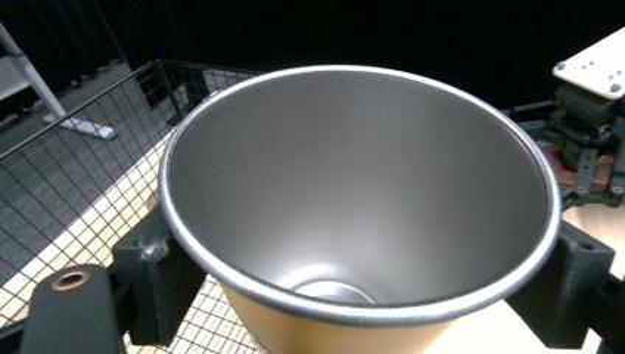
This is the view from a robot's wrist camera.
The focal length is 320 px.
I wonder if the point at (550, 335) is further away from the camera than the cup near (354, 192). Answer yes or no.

no

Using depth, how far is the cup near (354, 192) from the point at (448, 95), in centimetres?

Approximately 5.7 cm.

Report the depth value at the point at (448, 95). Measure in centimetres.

Approximately 9.6 cm.

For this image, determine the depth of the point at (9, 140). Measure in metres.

The depth is 1.708 m.

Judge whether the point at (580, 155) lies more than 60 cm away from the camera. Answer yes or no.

no

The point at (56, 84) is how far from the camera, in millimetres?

It's roughly 1965 mm from the lens.

